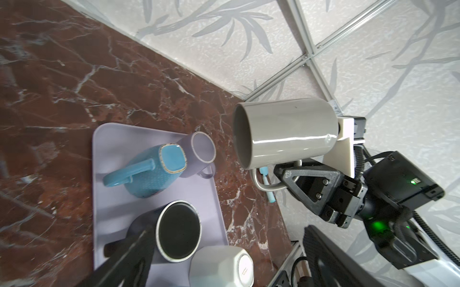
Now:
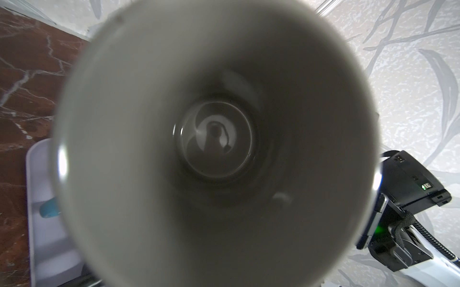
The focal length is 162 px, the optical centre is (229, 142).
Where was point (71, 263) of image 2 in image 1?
[120, 227]
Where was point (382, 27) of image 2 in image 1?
[414, 46]
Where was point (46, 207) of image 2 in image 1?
[108, 178]
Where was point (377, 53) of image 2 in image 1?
[406, 72]
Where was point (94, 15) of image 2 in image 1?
[144, 20]
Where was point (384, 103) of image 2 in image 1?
[409, 122]
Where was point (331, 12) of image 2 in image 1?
[361, 27]
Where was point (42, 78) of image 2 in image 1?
[104, 72]
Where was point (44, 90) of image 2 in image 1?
[105, 82]
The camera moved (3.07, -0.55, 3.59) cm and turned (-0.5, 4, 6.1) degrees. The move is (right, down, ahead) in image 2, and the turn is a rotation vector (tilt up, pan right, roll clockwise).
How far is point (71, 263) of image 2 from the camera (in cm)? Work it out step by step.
In image 1: (120, 227)
Lens distortion: small, but non-square pixels can throw off triangulation
Depth ≈ 21.8 cm
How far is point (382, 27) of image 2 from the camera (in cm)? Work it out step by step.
In image 1: (414, 46)
Lens distortion: small, but non-square pixels can throw off triangulation
Depth ≈ 57.5 cm
